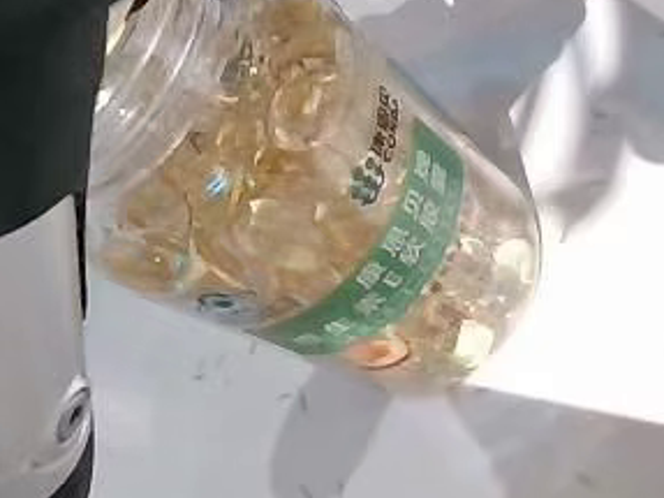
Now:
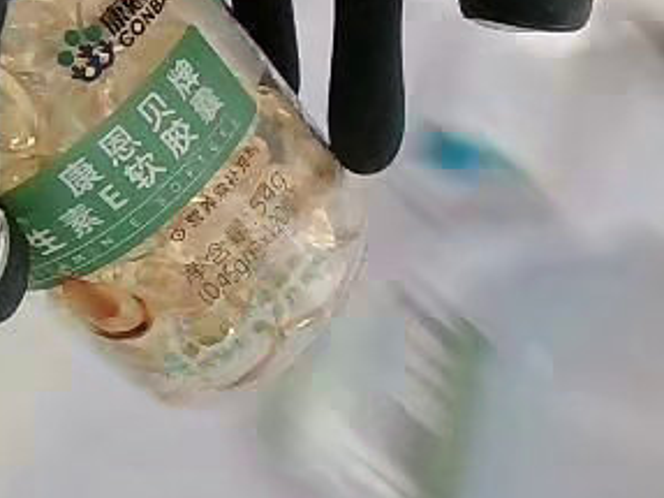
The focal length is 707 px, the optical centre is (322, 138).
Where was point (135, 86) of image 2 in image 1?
moved
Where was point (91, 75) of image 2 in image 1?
moved
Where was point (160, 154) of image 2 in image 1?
moved
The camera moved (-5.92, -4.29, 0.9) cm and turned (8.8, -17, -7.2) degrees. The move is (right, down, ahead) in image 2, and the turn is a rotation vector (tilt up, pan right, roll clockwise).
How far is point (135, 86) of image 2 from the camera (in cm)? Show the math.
Match in image 1: it moved, so can't triangulate
Estimated depth ≈ 9.2 cm
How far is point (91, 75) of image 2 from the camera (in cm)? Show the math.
Match in image 1: it moved, so can't triangulate
Estimated depth ≈ 9.0 cm
